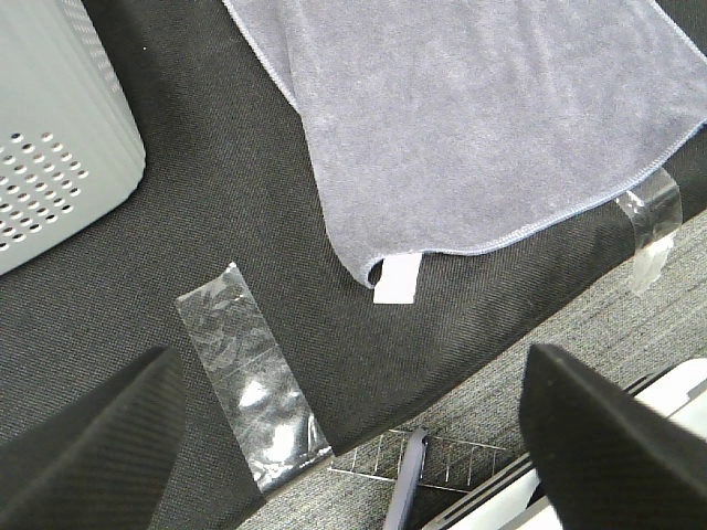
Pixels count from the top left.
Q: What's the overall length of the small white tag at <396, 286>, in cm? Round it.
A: 3
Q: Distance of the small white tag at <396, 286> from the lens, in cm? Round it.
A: 35
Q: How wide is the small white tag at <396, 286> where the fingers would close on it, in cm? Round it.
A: 2
